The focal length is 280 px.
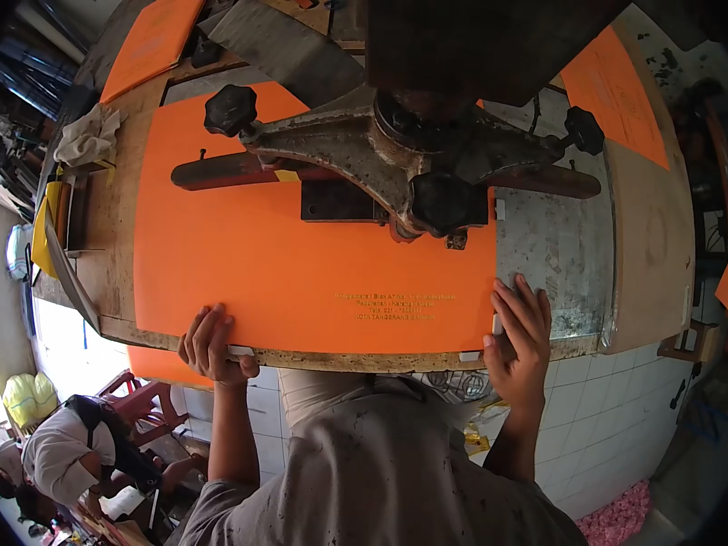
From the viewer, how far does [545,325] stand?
30.3 cm

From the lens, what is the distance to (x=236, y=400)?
35.2 cm

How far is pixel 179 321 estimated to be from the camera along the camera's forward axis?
32.2 cm

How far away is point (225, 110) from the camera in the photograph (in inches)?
5.01

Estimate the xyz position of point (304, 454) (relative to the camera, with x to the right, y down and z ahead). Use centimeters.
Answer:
(-7.1, 22.3, 28.6)

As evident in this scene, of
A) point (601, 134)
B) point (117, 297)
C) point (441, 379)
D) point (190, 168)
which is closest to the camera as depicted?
point (601, 134)

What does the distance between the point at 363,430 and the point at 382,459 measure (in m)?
0.097

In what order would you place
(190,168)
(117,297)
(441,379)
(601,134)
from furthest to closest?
(441,379) > (117,297) > (190,168) > (601,134)

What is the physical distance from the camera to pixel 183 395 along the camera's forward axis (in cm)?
121.9

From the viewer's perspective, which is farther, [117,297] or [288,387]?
[288,387]

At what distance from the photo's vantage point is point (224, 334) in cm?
30.6

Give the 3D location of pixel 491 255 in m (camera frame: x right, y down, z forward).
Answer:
(0.156, -0.021, 0.319)

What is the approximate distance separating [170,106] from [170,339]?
0.367 m

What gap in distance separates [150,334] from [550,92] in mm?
739

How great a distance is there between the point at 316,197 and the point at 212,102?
0.157m

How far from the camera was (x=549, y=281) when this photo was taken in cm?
32.2

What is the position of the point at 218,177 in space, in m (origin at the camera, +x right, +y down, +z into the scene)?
(-0.143, -0.094, 0.237)

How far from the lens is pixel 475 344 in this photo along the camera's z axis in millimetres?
323

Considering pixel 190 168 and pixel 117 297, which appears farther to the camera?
pixel 117 297

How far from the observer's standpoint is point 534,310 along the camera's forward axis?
30.1cm

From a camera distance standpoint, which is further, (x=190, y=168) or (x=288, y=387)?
(x=288, y=387)

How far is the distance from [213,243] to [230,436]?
0.981 ft

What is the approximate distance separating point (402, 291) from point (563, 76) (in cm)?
48.1
